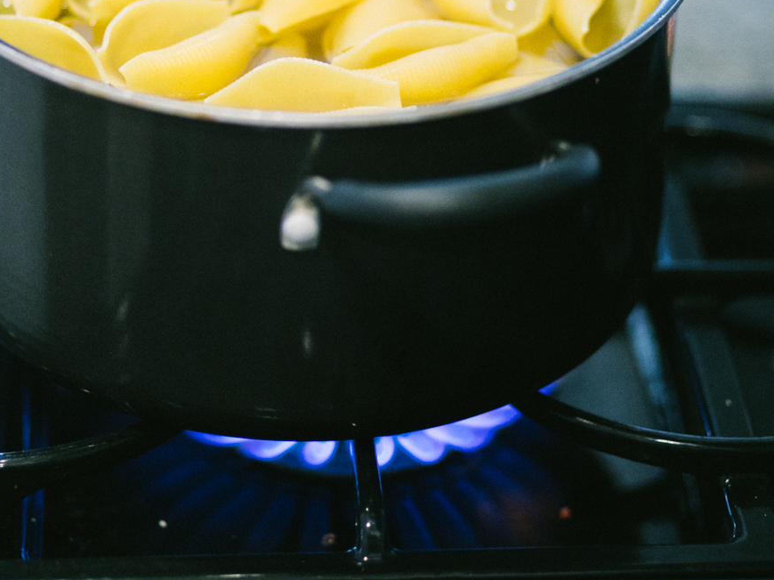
Q: what length is the pasta shell at 306,88
No need to be exact. Tell me briefly.
A: close to 6 centimeters
Q: What depth would a depth sensor at the camera report for the pasta shell at 306,88? No need to be exact. Tell me briefly.
A: Roughly 61 centimeters from the viewpoint.
